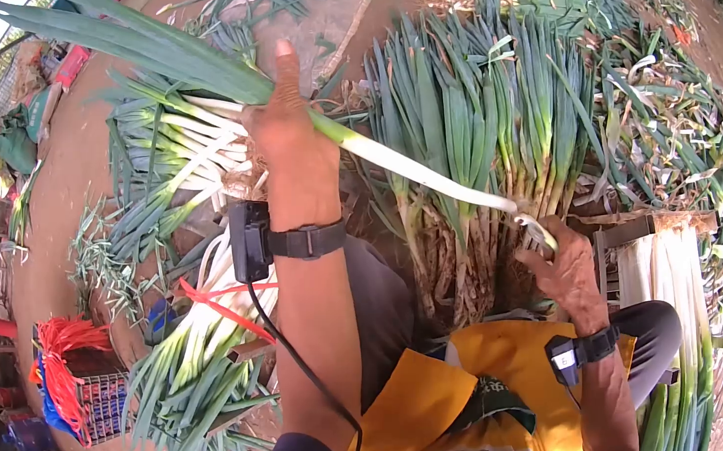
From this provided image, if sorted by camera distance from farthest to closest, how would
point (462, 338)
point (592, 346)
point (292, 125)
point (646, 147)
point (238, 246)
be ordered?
point (646, 147) → point (462, 338) → point (592, 346) → point (238, 246) → point (292, 125)

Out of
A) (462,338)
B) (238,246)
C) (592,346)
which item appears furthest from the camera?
(462,338)

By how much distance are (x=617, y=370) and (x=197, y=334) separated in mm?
704

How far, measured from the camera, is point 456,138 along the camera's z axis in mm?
647

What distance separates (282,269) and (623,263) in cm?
67.8

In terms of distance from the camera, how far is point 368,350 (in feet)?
1.001

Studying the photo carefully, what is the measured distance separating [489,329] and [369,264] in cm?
31.6

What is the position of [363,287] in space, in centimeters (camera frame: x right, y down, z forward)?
(0.2, 6.2, 30.5)

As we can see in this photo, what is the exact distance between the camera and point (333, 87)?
922mm

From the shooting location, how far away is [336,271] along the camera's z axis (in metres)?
0.253

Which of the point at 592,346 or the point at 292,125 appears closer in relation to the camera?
the point at 292,125

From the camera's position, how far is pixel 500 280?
70.4 centimetres

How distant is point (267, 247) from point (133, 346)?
113.3 centimetres

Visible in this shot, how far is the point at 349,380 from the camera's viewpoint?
0.264m

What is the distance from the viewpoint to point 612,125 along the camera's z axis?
2.345 feet

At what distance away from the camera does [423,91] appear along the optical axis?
0.713 meters

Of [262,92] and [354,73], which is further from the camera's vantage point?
[354,73]

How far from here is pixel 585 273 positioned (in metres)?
0.297

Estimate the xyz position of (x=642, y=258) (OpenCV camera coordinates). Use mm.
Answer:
(565, 71, 422)

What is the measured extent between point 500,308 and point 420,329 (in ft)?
0.724

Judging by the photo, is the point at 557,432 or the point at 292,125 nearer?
the point at 292,125

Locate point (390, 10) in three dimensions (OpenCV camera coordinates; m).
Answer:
(0.106, -0.848, 0.993)

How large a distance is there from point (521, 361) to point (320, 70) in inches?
39.37
